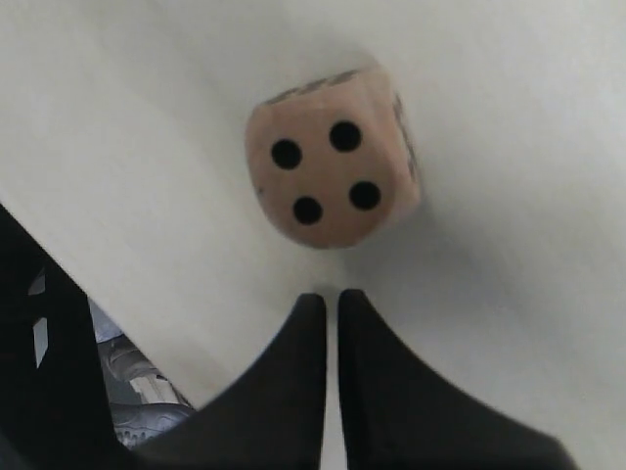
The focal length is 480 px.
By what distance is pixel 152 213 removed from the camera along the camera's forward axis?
13.1 centimetres

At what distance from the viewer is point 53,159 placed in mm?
130

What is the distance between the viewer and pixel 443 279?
123 millimetres

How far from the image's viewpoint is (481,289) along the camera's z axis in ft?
0.40

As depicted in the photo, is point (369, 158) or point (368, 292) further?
point (368, 292)

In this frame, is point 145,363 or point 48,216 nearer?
point 48,216

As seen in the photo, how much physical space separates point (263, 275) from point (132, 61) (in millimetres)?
63

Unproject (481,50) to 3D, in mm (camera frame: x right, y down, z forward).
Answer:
(35, -34, 101)

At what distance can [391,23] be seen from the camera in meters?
0.10

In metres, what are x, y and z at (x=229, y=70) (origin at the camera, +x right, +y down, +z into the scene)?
(-0.019, -0.034, 0.112)

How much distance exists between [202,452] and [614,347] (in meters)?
0.11

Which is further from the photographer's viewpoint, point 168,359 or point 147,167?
point 168,359

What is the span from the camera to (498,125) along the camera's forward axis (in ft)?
0.35

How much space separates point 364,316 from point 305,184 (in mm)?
31

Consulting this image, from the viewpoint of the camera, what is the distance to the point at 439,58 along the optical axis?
10.3cm

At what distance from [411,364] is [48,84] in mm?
109

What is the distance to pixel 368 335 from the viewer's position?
0.300 ft

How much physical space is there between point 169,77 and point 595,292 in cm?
11.4

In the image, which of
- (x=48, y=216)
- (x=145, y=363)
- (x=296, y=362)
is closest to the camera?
(x=296, y=362)

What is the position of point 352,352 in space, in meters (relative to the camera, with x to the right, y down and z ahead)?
(0.007, 0.024, 0.087)

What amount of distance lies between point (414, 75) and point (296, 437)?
7.7 centimetres

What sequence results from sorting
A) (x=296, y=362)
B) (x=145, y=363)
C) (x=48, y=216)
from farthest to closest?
(x=145, y=363)
(x=48, y=216)
(x=296, y=362)

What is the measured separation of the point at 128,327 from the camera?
14.8cm
